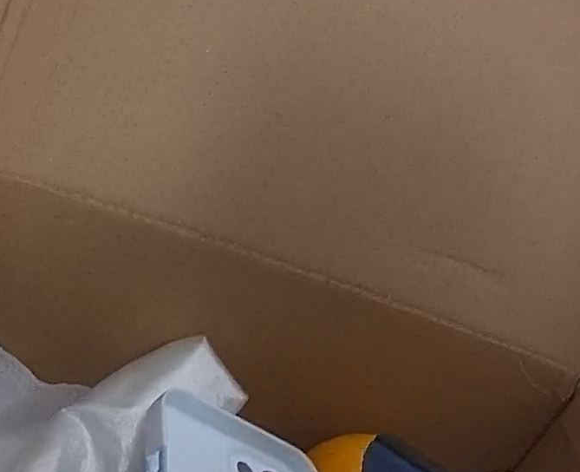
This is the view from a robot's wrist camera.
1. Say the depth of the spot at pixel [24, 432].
About 22.3 centimeters.
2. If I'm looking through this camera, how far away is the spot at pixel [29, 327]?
Somewhere near 24.0 centimeters.
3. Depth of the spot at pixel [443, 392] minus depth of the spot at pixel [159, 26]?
Around 4.3 centimeters deeper.
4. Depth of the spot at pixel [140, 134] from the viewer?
22.4 centimeters.
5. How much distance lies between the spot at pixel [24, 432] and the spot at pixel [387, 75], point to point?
They're about 19.5 centimeters apart.
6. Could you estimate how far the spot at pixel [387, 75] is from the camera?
The depth is 24.2 centimeters.
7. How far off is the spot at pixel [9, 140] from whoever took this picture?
Close to 21.4 centimeters.
